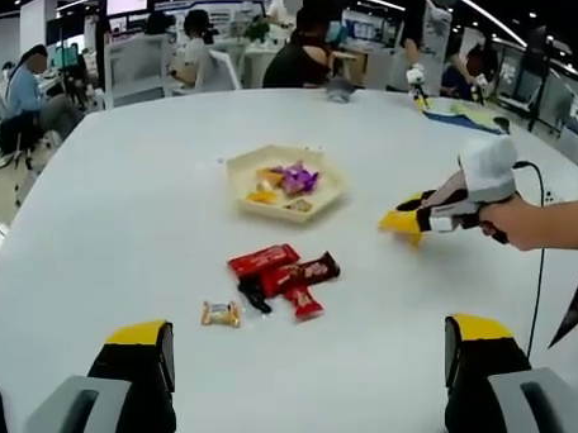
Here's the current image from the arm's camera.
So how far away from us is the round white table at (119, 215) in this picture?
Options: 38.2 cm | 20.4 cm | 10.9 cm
38.2 cm
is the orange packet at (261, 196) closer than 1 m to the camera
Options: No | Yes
Yes
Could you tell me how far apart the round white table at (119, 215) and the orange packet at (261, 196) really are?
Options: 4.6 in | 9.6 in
9.6 in
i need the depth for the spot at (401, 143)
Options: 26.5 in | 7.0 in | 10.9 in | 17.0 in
26.5 in
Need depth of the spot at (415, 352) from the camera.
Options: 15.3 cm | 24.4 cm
24.4 cm
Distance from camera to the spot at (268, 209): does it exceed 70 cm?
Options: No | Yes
No
